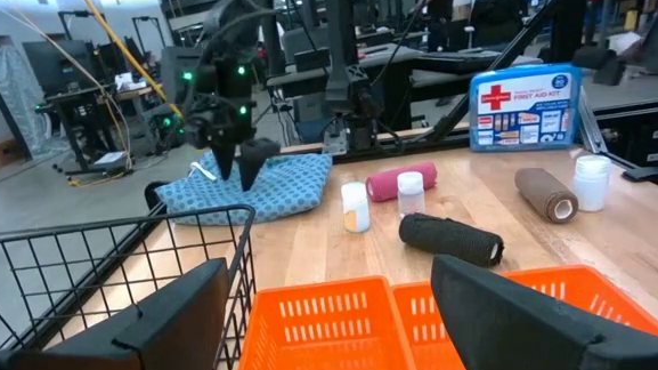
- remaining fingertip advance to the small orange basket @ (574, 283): 14cm
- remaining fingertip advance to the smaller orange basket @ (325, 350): 16cm
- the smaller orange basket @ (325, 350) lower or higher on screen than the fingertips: Lower
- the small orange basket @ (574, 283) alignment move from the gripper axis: Right by 20cm and down by 9cm
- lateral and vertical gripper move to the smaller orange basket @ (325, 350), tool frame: Right by 1cm and down by 17cm
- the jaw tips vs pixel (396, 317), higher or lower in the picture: Higher
